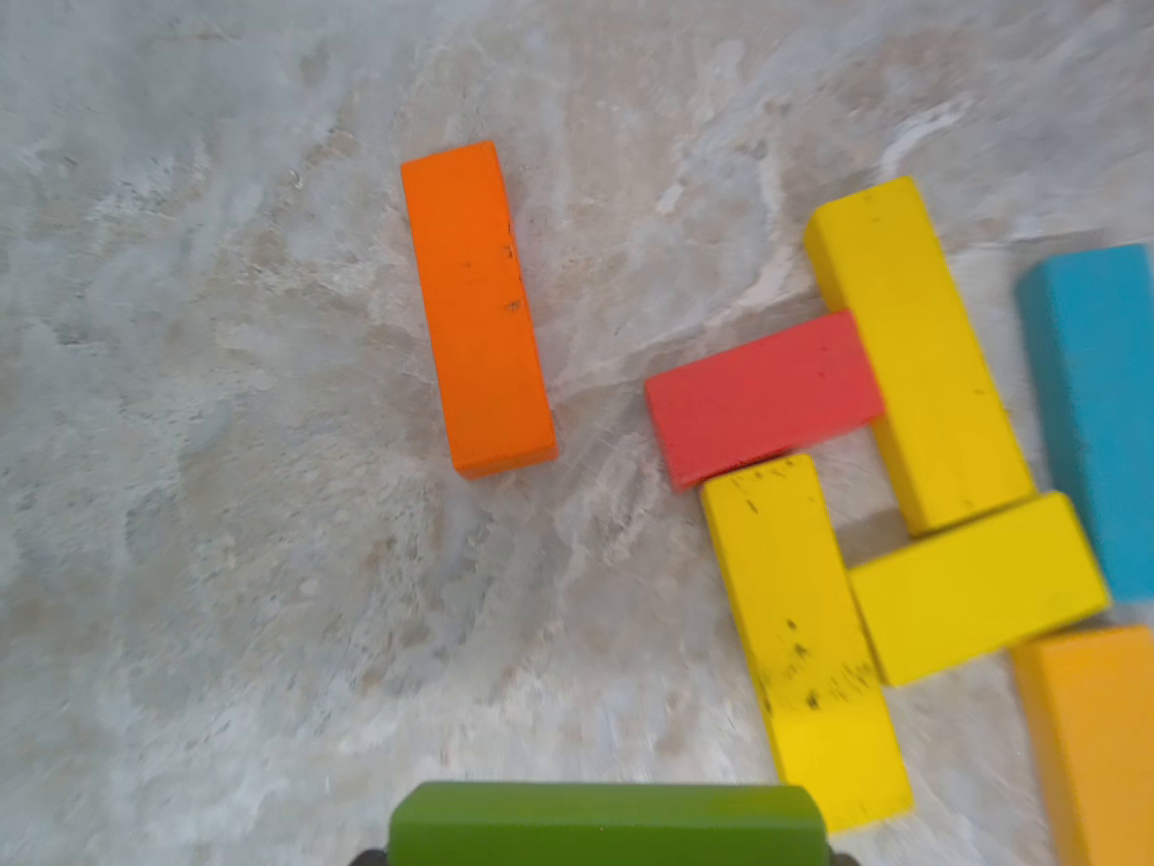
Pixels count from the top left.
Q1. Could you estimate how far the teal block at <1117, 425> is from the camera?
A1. 16.2 cm

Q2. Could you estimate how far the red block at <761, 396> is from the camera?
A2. 16.4 cm

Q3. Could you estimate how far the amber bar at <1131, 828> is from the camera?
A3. 15.0 cm

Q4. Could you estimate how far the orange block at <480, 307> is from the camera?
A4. 17.3 cm

